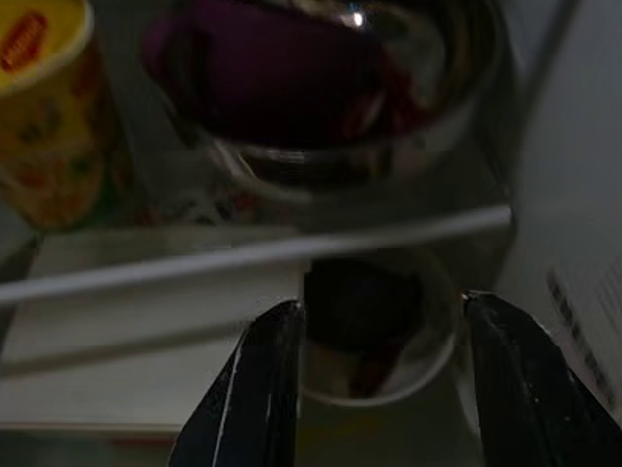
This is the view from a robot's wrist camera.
How far does the spot at pixel (85, 102) lie from the point of view of this shot?
11.7 inches
between the spot at pixel (601, 339) and the spot at pixel (403, 222) which is further from camera
the spot at pixel (403, 222)
Quick one: the spot at pixel (499, 44) or the spot at pixel (520, 356), which is farther out from the camera?
the spot at pixel (499, 44)
Identify the one closer to the camera: the spot at pixel (250, 419) or the spot at pixel (228, 107).
the spot at pixel (250, 419)
Can you estimate how far the spot at pixel (403, 222) is from the spot at pixel (499, 44)?
4.1 inches
